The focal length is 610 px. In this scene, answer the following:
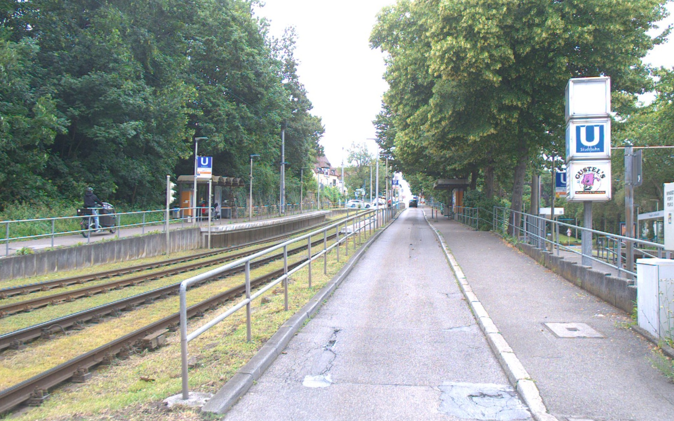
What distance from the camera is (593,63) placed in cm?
1805

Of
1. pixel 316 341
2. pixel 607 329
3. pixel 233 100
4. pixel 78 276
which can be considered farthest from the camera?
pixel 233 100

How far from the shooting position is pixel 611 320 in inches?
304

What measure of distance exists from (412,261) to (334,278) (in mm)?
4129

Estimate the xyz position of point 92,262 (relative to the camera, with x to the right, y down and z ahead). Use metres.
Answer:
(-7.90, 1.62, 19.67)

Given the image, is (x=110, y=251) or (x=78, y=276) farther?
(x=110, y=251)

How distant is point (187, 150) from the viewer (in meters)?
37.6

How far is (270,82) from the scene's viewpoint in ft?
146

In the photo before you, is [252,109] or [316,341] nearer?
[316,341]

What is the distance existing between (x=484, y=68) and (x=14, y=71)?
53.1 ft

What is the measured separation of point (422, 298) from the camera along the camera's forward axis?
10303 millimetres

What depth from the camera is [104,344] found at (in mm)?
8403

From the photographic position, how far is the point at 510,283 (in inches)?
446

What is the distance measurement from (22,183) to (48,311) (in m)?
17.7

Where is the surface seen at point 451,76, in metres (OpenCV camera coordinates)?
(3.36, -3.78, 17.95)

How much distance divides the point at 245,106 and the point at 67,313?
37549 mm

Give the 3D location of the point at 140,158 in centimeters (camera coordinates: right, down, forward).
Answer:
(-1112, -279, 3455)

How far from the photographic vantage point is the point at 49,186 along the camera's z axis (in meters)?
26.3

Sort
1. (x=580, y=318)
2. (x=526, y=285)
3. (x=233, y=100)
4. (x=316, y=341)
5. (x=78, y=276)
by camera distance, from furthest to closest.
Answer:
(x=233, y=100) > (x=78, y=276) > (x=526, y=285) > (x=580, y=318) > (x=316, y=341)

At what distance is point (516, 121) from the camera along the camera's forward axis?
1921 cm

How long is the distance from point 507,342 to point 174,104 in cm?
2864

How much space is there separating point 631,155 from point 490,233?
1461 centimetres

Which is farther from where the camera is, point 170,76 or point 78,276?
point 170,76
